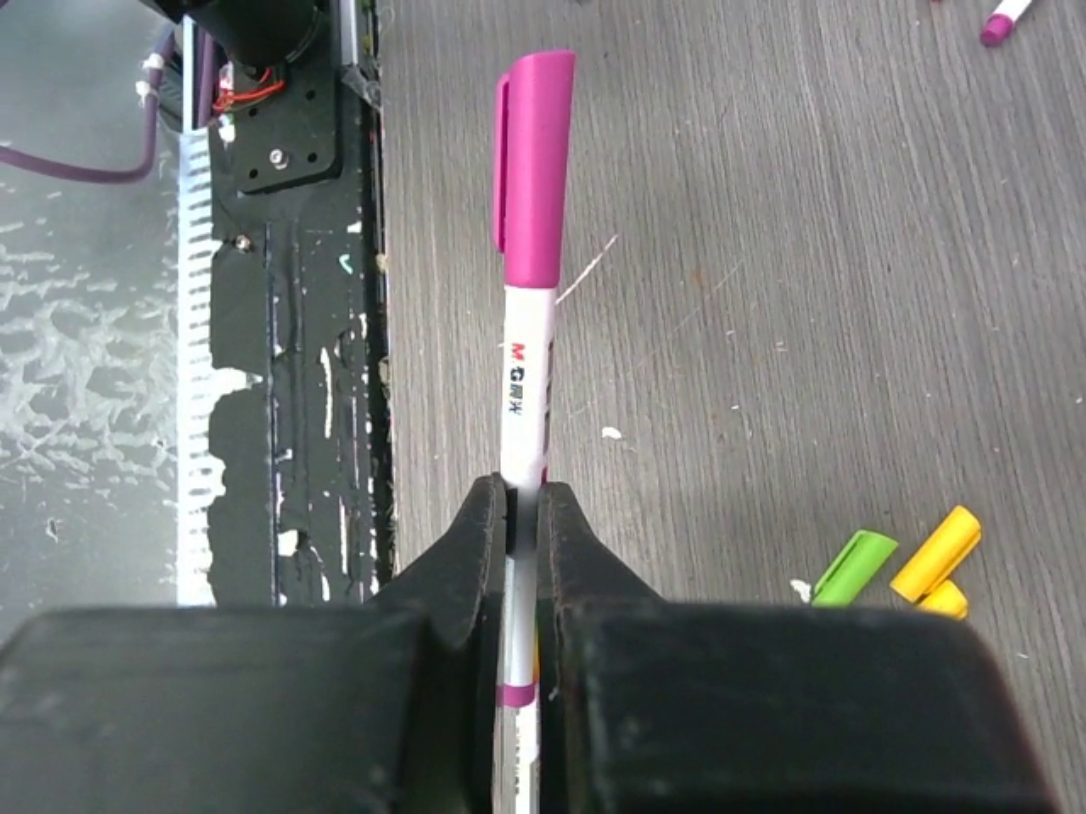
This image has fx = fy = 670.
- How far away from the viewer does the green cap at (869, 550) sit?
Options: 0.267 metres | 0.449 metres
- 0.267 metres
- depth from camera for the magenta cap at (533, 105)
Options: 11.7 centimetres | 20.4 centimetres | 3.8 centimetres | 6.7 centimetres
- 11.7 centimetres
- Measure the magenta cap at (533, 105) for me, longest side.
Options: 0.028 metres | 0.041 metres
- 0.041 metres
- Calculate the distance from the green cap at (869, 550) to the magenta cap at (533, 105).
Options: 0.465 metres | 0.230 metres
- 0.230 metres
